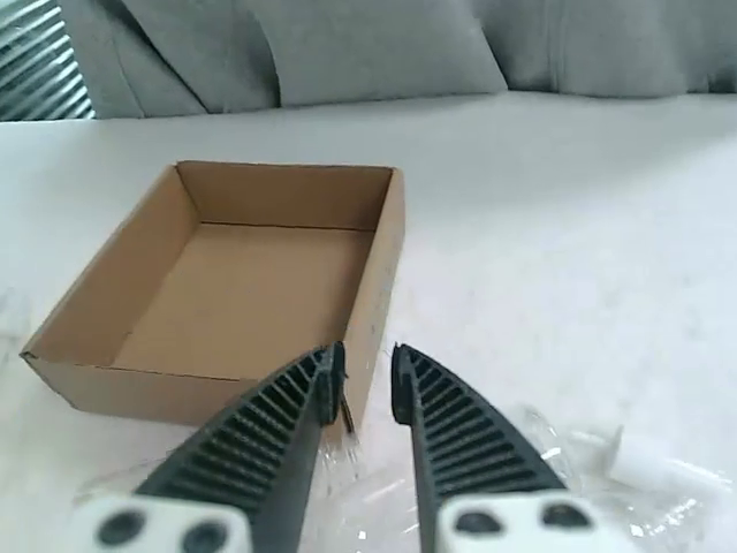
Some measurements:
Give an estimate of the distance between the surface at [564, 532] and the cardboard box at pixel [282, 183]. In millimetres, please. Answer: About 322 mm
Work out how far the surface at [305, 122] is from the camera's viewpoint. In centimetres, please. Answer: About 50.2 cm
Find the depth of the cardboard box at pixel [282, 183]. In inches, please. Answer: About 14.3 in
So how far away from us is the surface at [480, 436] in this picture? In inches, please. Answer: About 3.7 in
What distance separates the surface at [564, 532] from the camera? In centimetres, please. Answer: About 7.0 cm
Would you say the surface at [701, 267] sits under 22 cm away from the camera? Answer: No
